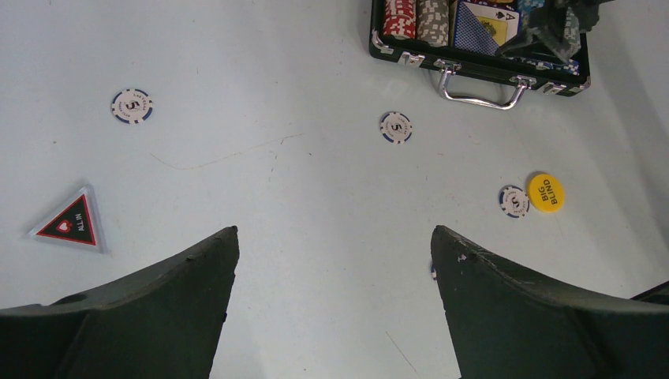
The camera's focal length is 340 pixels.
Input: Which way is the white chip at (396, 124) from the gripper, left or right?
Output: right
